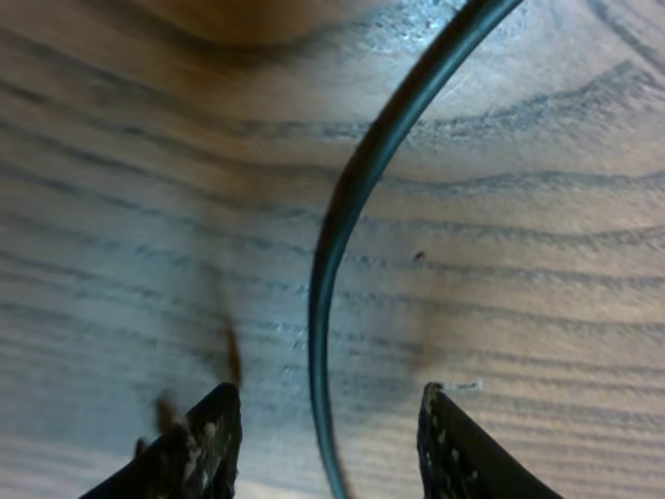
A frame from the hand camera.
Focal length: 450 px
> Tell me the distance from the camera to the point at (232,471). (Unit: millimeters)
Around 87 mm
> Please compare the point at (405,422) and the point at (191,284) and say which is nearer to the camera.
The point at (191,284)
> Can you tell me which is farther away, the point at (592,122) or the point at (565,329)?
The point at (565,329)
> Can you estimate how far the point at (191,284) is from the point at (565,329)? (Unit: millimeters)
Around 79 mm
> The point at (0,200) is how far from the camera? (Unit: millimeters)
Around 73 mm
> How far away does the point at (21,309) sit from the point where this was shot? (Unit: millimeters)
Around 85 mm
